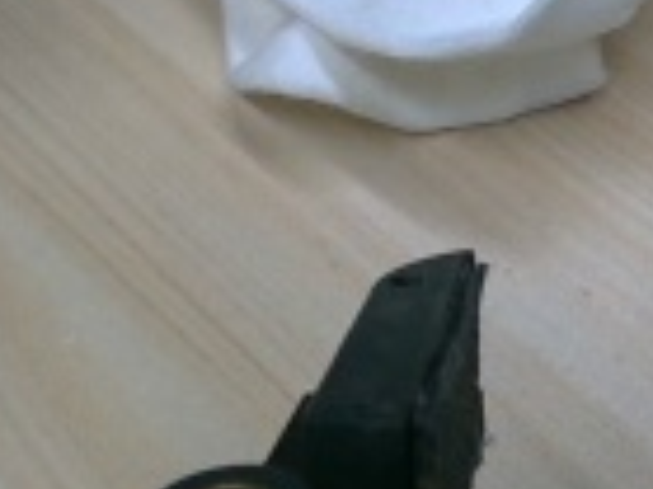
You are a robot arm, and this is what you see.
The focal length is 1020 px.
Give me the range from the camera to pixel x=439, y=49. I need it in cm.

15.5 cm

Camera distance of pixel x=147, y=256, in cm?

16.9 cm

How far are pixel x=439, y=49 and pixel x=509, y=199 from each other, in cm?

2.6 cm

